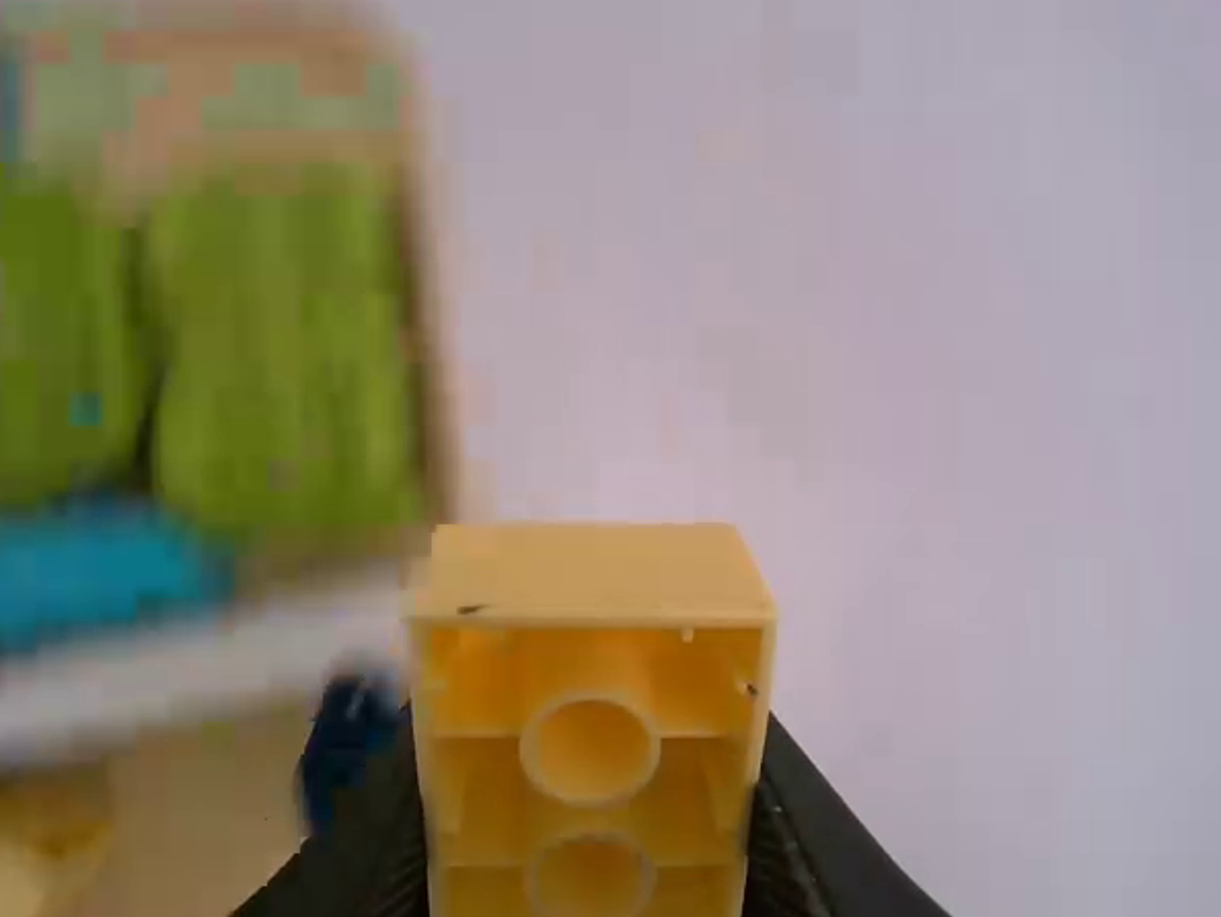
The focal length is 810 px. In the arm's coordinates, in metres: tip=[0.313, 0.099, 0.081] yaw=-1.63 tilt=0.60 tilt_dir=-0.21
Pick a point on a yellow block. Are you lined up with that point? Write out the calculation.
Yellow block: pixel (590, 582)
Where the gripper would land if lowered vertically: (584, 757)
Offset right in the image ≈ -0.001 m
Offset up in the image ≈ 0.021 m
Image right, in the arm's axes = (cos(yaw), sin(yaw)) = (cos(-1.63), sin(-1.63)) = (-0.059, -0.998)
Image up, in the arm's axes = (-sin(yaw), cos(yaw)) = (0.998, -0.059)
Move = offset right * image right + offset up * image up = -0.001 * (-0.059, -0.998) + 0.021 * (0.998, -0.059) = (0.021, 0.000) m
Target = tip + move = (0.313, 0.099) + (0.021, 0.000) = (0.334, 0.099) m
Length of the move = sqrt(0.021^2 + 0.000^2) = 0.021 m
Lined up (within 0.02 m)? 0.021 >= 0.02, so no
